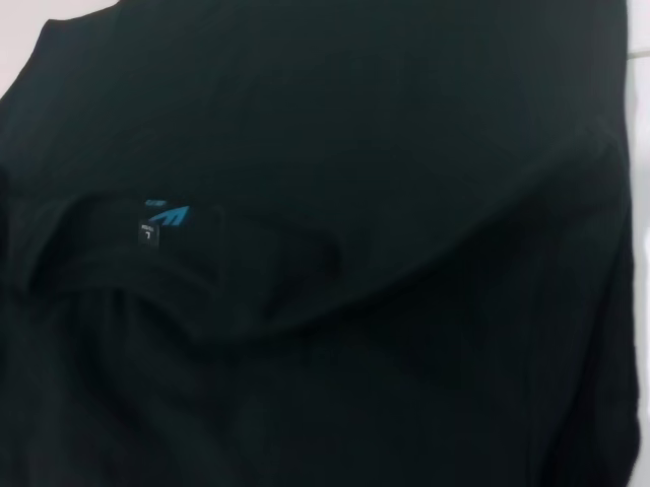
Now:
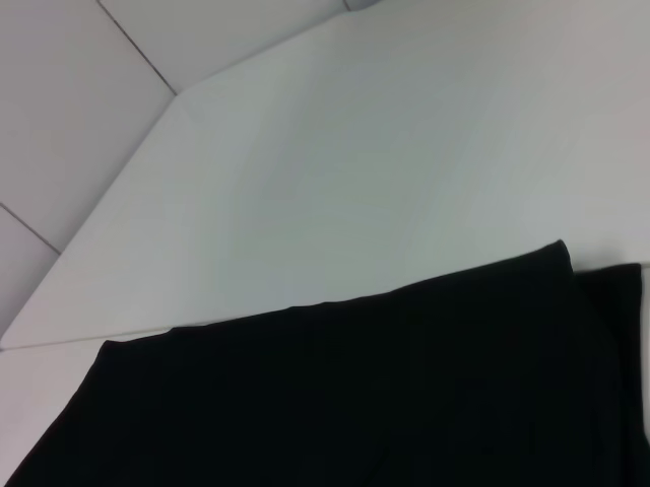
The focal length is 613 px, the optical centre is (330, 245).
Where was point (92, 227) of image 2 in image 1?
out of view
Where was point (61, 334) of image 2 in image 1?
out of view
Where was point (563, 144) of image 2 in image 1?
out of view
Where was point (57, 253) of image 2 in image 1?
out of view
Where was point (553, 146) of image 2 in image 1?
out of view
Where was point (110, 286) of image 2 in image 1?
out of view
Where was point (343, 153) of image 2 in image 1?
out of view
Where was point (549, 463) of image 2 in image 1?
[522, 283]
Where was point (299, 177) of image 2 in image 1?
out of view
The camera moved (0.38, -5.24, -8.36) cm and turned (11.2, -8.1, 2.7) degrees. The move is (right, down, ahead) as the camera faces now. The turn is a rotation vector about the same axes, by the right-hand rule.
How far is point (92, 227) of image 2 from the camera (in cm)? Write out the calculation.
Same point in image 1: out of view, so can't triangulate
Estimated depth ≈ 96.5 cm
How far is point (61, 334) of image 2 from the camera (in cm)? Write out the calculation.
Same point in image 1: out of view, so can't triangulate
Estimated depth ≈ 76.5 cm
